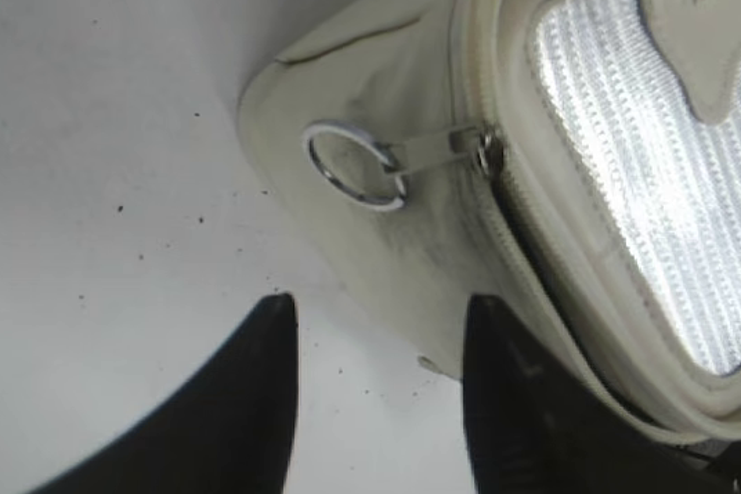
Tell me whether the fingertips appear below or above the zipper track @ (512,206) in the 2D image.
The fingertips appear below the zipper track @ (512,206) in the 2D image.
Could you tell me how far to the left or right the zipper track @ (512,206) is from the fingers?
I'd say 28 mm right.
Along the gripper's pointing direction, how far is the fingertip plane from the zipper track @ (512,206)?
I'd say 32 mm.
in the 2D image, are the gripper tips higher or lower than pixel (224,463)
In the 2D image, the gripper tips appear higher than pixel (224,463).
